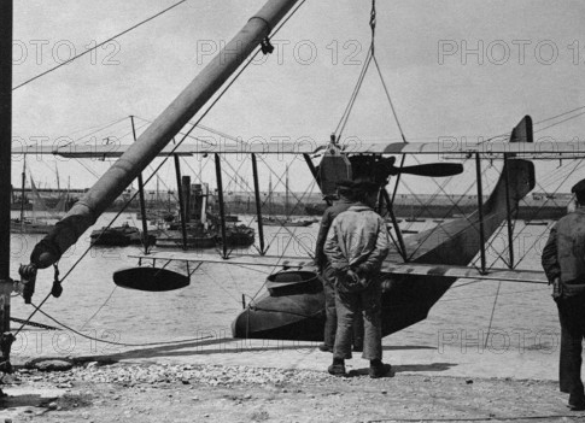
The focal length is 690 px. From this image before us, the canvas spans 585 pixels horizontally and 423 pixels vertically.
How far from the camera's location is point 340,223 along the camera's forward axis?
7489mm

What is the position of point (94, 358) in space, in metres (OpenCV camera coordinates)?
(-2.32, 1.72, 8.20)

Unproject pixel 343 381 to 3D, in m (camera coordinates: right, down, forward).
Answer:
(0.51, 1.72, 6.98)

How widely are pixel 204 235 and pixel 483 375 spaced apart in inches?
1857

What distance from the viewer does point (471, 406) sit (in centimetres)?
591

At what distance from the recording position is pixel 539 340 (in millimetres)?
18140

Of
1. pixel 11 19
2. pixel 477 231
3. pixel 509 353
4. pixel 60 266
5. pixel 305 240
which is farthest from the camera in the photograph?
pixel 305 240

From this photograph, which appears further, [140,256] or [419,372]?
[140,256]

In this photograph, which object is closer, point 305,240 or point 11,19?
point 11,19

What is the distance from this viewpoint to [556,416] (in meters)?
5.55

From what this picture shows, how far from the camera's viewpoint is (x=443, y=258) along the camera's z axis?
1496cm

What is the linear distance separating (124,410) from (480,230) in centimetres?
919

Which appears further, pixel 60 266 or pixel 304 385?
pixel 60 266

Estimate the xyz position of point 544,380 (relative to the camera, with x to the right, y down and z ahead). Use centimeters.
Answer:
(257, 172, 699)

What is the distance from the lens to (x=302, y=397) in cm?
625

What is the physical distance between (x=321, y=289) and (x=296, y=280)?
1.86ft

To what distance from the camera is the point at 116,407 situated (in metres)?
5.86

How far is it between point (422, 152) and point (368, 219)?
5.82 m

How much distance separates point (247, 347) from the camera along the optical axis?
950cm

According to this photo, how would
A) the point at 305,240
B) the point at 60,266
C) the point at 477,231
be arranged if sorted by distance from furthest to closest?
the point at 305,240 → the point at 60,266 → the point at 477,231

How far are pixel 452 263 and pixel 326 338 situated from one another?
733 cm

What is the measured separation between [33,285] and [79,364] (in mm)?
1538

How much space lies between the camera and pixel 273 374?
289 inches
